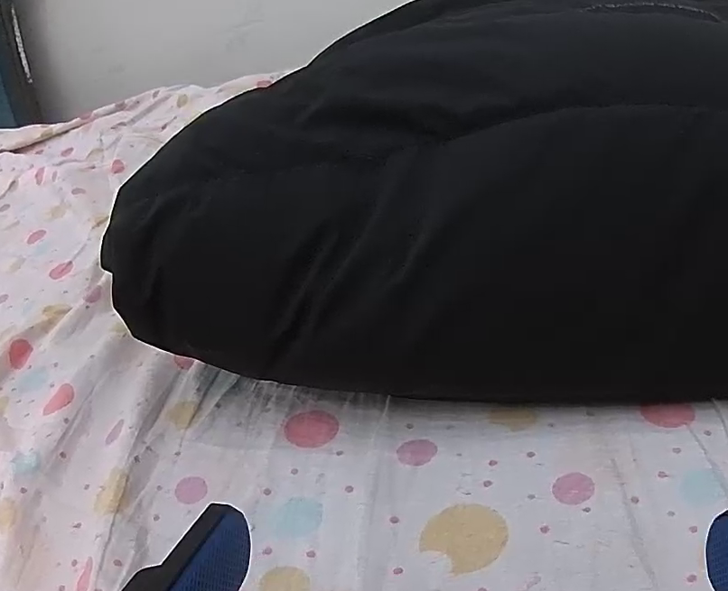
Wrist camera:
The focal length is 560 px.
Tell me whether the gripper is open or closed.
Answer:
The gripper is open.
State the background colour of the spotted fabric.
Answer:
The spotted fabric has a white background.
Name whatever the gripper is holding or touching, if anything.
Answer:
Nothing
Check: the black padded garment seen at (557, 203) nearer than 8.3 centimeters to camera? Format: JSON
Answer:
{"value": false}
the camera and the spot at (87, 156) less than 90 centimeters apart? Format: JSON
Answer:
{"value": true}
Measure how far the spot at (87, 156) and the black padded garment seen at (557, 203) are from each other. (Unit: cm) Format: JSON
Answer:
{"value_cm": 59.2}
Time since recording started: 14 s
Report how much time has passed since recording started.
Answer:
14 s
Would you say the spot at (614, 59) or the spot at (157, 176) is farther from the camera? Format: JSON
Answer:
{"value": "spot at (157, 176)"}
